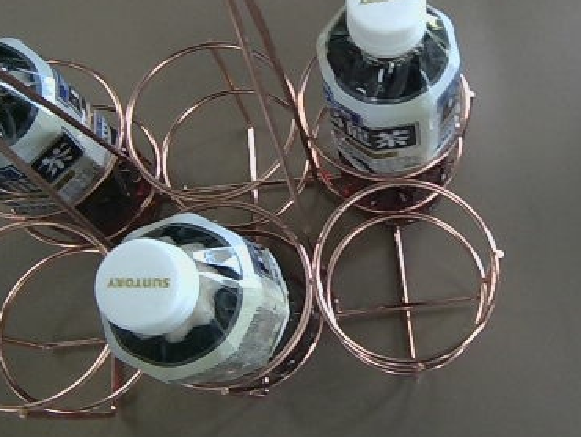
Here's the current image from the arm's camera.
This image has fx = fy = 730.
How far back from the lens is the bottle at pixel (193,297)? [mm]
The camera is 250 mm from the bottle at pixel (193,297).

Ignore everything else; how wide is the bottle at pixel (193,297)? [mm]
Somewhere near 59 mm.

